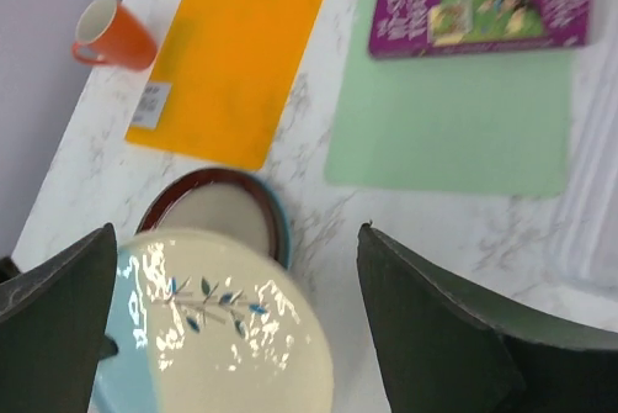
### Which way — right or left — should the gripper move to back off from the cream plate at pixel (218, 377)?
right

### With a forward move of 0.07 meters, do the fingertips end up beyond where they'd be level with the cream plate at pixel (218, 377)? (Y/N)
Y

